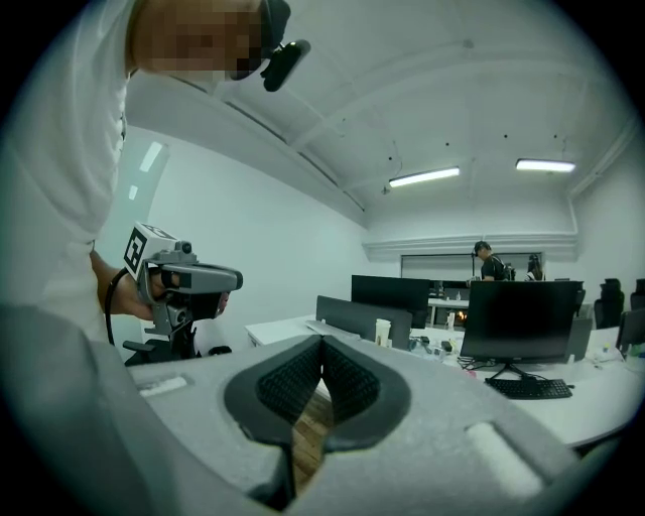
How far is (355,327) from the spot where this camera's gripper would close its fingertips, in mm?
1126

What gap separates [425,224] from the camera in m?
3.382

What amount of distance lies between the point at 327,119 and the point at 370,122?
873 mm

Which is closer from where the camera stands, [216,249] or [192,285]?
[192,285]

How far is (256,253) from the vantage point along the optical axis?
6.071 feet

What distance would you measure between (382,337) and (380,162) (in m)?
3.243

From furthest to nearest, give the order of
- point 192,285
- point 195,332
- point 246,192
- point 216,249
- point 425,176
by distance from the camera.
point 425,176 > point 246,192 > point 216,249 > point 195,332 > point 192,285

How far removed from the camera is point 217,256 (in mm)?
1487

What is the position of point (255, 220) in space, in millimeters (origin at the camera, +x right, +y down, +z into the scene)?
(-900, -481, 1853)

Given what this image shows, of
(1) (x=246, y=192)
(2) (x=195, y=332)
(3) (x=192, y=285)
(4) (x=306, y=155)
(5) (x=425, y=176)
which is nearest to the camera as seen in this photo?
(3) (x=192, y=285)

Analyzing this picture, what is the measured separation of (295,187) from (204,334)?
250.2 centimetres

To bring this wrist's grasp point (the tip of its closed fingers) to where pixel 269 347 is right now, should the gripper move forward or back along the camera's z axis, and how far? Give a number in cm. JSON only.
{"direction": "back", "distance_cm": 2.5}

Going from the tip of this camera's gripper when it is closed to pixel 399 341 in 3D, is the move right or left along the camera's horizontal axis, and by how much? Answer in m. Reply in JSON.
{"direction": "right", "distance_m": 0.501}

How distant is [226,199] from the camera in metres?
1.567

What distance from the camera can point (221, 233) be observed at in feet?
5.006

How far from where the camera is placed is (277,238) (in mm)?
2101

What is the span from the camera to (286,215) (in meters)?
2.243

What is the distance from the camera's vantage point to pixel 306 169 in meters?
2.697

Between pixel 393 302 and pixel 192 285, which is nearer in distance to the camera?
pixel 192 285

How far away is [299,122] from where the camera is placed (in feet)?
6.690

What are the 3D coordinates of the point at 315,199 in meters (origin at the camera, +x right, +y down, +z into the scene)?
(-0.161, -1.128, 2.834)

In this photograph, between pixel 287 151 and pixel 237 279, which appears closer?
pixel 237 279

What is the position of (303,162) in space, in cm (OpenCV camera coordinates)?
(-38.2, -176.6, 255.6)

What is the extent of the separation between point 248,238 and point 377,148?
2.742 m

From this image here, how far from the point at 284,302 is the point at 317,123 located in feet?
9.131

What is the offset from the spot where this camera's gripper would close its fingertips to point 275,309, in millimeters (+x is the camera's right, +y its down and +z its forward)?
(-674, 691, 1896)

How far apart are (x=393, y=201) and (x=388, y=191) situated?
1.278 metres
